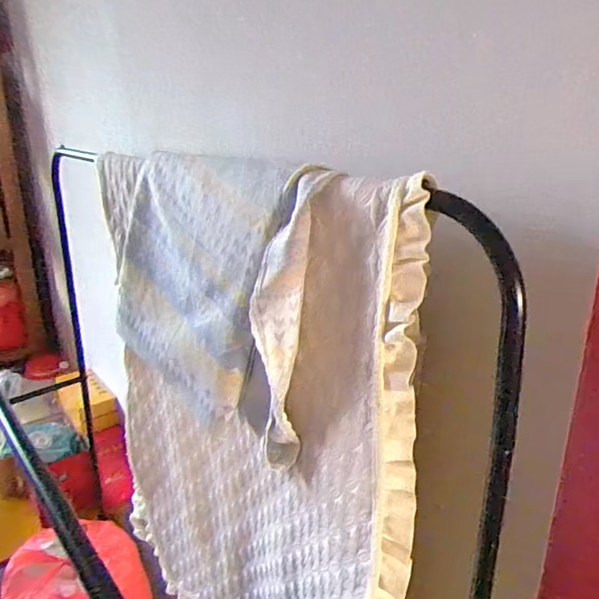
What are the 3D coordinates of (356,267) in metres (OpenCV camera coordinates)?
(0.055, -0.031, 0.495)

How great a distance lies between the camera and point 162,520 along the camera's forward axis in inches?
41.29

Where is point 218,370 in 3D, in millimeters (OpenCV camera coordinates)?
(-103, 90, 653)

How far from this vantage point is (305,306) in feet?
1.83

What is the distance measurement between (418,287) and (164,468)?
75.5cm

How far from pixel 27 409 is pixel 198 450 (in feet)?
3.16

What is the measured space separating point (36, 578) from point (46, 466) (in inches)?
13.80

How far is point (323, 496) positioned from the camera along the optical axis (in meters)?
0.59

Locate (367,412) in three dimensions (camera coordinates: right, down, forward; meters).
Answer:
(0.067, 0.109, 0.500)

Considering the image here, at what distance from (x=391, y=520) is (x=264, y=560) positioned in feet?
1.25

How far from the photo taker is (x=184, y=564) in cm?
103.7

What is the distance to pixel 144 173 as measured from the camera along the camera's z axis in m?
0.75

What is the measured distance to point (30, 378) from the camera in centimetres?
168.6

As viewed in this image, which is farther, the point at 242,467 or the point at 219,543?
the point at 219,543

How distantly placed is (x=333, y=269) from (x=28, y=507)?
1.59 m

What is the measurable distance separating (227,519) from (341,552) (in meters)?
0.36

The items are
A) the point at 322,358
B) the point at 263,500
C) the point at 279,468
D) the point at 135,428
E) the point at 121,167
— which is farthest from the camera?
the point at 135,428

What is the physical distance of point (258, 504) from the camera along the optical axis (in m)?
0.78

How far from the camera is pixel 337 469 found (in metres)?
0.56

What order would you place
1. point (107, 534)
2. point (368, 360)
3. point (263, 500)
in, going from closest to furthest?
1. point (368, 360)
2. point (263, 500)
3. point (107, 534)

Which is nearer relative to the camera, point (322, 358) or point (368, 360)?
point (368, 360)

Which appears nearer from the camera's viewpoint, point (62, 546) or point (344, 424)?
point (344, 424)

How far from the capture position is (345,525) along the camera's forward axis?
0.56 metres
